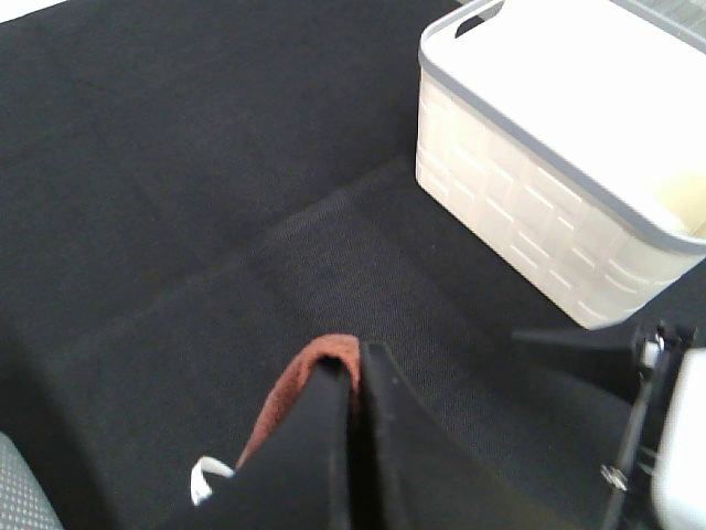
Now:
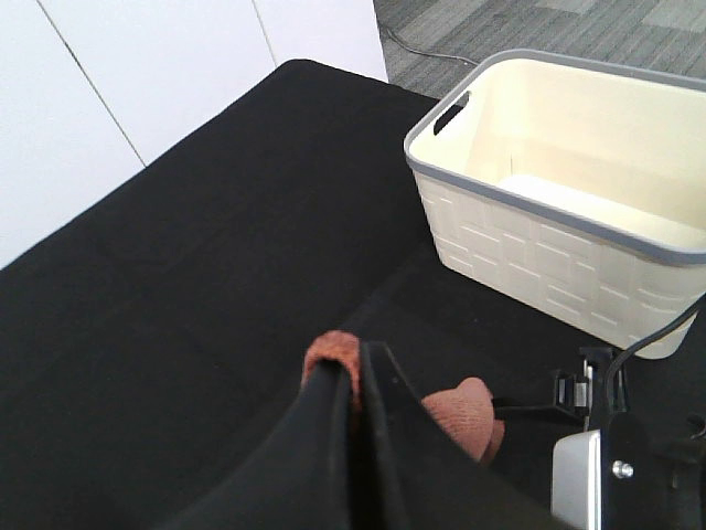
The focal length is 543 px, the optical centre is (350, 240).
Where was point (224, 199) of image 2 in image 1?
[202, 42]
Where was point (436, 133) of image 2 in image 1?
[457, 36]
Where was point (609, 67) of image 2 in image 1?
[658, 22]
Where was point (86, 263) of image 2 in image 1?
[31, 67]
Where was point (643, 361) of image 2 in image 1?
[581, 328]
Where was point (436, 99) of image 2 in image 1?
[459, 2]
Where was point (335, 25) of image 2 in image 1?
out of view
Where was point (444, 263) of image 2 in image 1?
[418, 180]
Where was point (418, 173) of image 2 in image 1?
[426, 74]
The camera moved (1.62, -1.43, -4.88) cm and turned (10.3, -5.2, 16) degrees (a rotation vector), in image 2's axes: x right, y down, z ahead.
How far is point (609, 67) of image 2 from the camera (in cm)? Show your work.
Same point in image 1: (658, 22)
Lens distortion: small
Without the rotation = (658, 22) rotated by (-10.3, 5.2, -16) degrees = (643, 40)
Shift in x = 643 - 609 = 34 px
Pixels from centre = 643 - 350 = 293 px
Depth = (focal length * move right - pixels from centre * move ahead) / shift = (543 * 1.62 - 293 * (-4.88)) / 34 = (879.66 - (-1429.84)) / 34 = 2309.5 / 34 = 67.9 cm
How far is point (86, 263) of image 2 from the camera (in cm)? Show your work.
Same point in image 1: (31, 67)
Lens distortion: small
Without the rotation = (31, 67) rotated by (-10.3, 5.2, -16) degrees = (81, 254)
Shift in y = 254 - 263 = -9 px, too small to triangulate
Depth by eye ~ 97.9 cm
